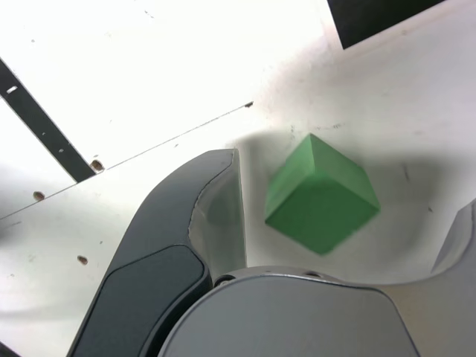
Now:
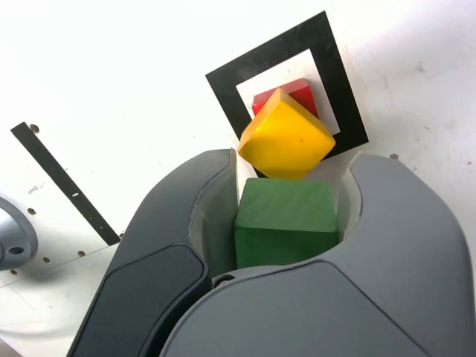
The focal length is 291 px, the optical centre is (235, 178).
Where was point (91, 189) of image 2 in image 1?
[35, 78]
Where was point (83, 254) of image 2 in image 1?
[42, 197]
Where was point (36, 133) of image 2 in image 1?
out of view
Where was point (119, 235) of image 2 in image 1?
[90, 164]
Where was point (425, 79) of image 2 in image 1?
out of view
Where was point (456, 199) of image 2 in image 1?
out of view
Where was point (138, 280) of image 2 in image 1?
on the gripper
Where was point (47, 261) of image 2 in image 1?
out of view
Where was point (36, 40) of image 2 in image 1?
out of view
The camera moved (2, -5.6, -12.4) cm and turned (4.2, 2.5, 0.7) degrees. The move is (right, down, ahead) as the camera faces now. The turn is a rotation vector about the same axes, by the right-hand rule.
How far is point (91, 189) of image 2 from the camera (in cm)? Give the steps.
Match in image 1: (35, 78)
Lens distortion: small
Without the rotation = (35, 78) rotated by (-4.2, -2.5, -0.7) degrees = (19, 101)
Shift in y = 101 - 189 = -88 px
Pixels from centre = 101 - 178 = -77 px
Depth = (focal length · move down - pixels from centre · move ahead) / shift = (291 · (-5.6) - (-77) · (-12.4)) / (-88) = (-1629.6 - 954.8) / (-88) = -2584.4 / (-88) = 29.4 cm
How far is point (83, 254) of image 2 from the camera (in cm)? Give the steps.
Match in image 1: (42, 197)
Lens distortion: small
Without the rotation = (42, 197) rotated by (-4.2, -2.5, -0.7) degrees = (22, 222)
Shift in x = 22 - 83 = -61 px
Pixels from centre = 22 - 235 = -213 px
Depth = (focal length · move right - pixels from centre · move ahead) / shift = (291 · 2 - (-213) · (-12.4)) / (-61) = (582 - 2641.2) / (-61) = -2059.2 / (-61) = 33.8 cm
